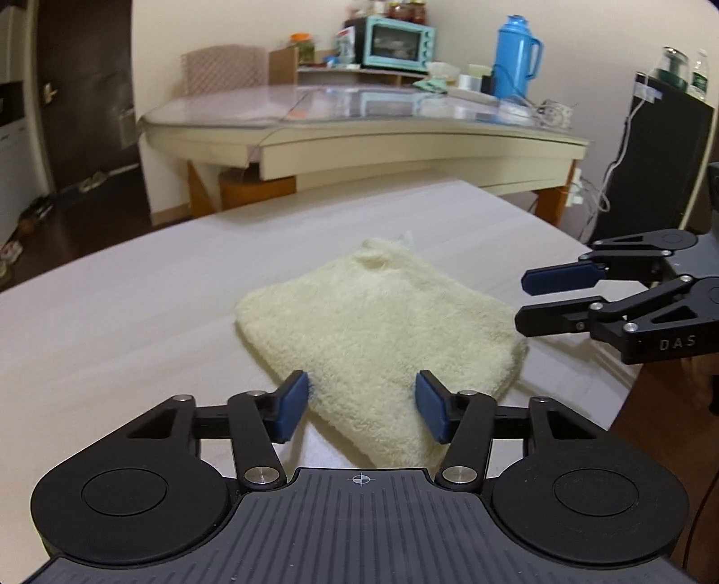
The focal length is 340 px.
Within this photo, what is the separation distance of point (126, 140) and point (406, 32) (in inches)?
86.08

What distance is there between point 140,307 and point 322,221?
19.1 centimetres

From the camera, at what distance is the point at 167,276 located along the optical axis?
248 mm

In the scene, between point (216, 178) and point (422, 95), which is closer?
point (216, 178)

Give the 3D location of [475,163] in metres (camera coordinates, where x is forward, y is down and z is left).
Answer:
(0.527, -0.231, -0.199)

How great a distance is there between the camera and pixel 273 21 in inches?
48.25

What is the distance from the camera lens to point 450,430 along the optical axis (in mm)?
103

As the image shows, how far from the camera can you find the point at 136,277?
0.243 metres

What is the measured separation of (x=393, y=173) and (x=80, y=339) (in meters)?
0.426

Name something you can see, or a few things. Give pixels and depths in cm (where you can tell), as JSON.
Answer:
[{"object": "pale table", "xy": [134, 306], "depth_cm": 21.6}, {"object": "curved glass-topped counter", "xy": [359, 112]}, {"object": "cream terry towel", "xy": [377, 332], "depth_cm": 19.0}, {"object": "blue thermos", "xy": [515, 56], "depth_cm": 75.5}, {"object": "teal toaster oven", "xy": [398, 43], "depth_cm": 139.9}, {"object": "black cabinet", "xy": [651, 165]}]

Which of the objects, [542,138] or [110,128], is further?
[110,128]

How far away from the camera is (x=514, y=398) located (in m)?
0.173

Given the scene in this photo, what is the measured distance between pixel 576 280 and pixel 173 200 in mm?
1874

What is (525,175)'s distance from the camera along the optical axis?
2.122ft

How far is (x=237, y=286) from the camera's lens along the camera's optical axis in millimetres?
242

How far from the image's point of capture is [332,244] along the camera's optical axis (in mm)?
295

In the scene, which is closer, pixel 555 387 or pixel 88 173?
pixel 555 387

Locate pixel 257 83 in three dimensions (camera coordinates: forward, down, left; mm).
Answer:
(1337, -1027, 494)
